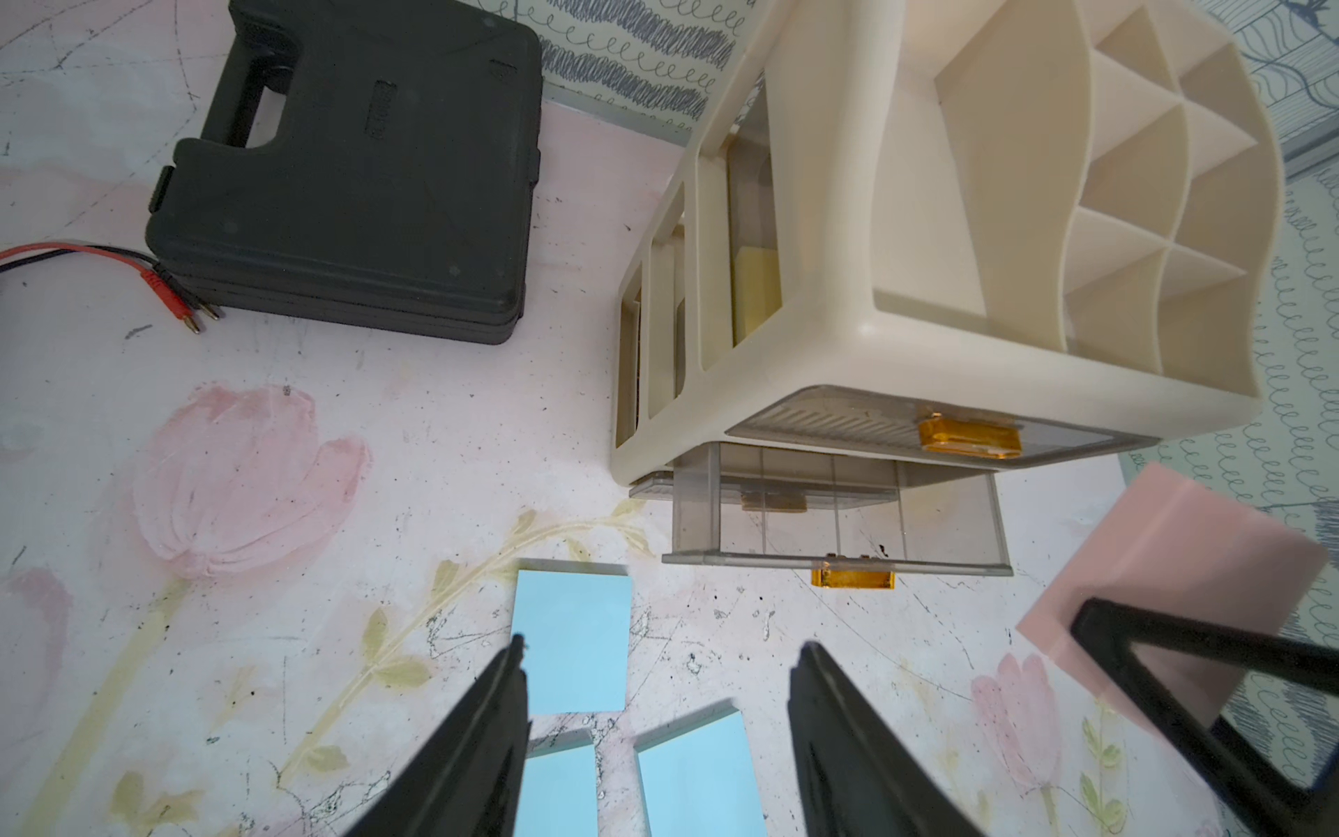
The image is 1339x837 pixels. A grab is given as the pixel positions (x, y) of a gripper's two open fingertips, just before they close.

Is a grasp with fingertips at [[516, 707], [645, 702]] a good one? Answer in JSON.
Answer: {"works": true}

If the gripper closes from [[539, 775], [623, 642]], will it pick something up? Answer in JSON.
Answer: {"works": false, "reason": "finger_hits_object"}

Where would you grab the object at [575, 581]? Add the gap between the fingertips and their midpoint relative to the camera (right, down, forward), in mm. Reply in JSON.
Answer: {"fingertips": [[497, 638], [635, 640]], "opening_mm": 90, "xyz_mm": [-60, 143, 308]}

